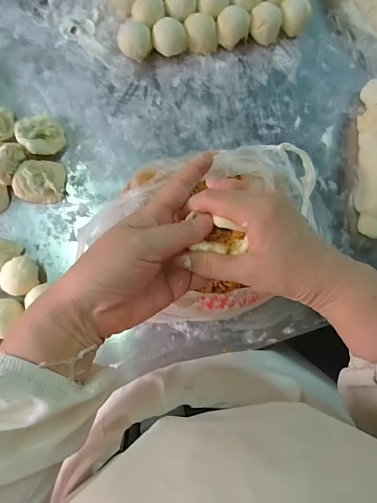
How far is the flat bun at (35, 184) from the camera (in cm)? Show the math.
Edges: (11, 181), (66, 181)
Physical span ≈ 7.0 cm
Span in the image = 66 - 11 = 55 px
Focal length ≈ 350 px
Distance = focal length × physical span / span in the image = 350 × 7.0 / 55 = 44.5 cm
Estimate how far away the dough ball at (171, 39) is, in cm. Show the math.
Edges: (168, 17), (168, 57)
Physical span ≈ 5.4 cm
Span in the image = 57 - 17 = 40 px
Distance = focal length × physical span / span in the image = 350 × 5.4 / 40 = 47.3 cm
